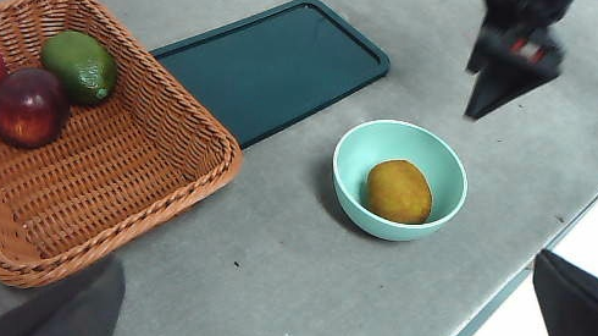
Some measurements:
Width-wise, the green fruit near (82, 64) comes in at 47 millimetres.
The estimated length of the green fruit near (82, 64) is 74 millimetres.
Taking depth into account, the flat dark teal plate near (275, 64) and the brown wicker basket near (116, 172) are 221 millimetres apart.
